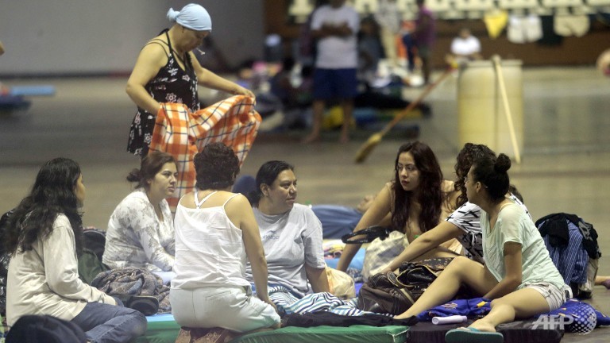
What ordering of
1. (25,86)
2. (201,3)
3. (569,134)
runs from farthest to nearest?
(201,3) > (25,86) > (569,134)

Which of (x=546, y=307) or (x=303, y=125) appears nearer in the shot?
(x=546, y=307)

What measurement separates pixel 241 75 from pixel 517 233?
108 feet

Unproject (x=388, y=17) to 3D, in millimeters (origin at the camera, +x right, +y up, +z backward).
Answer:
(1854, 3417, -44812)

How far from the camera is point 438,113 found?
3500cm

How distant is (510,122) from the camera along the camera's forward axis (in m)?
23.0

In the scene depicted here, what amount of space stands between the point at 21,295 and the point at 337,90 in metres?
17.1

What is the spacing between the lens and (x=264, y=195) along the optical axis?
11508 mm

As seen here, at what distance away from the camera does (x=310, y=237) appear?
1134 centimetres

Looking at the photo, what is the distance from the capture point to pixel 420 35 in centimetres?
4472

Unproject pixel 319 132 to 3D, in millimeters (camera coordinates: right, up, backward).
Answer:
(206, 552, -28453)

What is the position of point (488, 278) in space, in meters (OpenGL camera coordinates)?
(0.98, -0.57, -10.84)

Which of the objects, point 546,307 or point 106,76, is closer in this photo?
point 546,307

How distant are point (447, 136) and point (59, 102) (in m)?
14.9

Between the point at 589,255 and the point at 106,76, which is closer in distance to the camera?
the point at 589,255

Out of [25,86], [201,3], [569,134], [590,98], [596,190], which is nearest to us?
[596,190]

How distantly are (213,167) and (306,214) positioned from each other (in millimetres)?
1369

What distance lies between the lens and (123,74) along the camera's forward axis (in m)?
56.2

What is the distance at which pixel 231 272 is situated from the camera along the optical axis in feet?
32.5

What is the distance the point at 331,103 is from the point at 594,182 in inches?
356

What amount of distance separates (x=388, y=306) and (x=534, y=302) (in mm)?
1043

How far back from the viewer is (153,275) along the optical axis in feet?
38.7

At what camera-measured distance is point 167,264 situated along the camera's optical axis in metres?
12.3
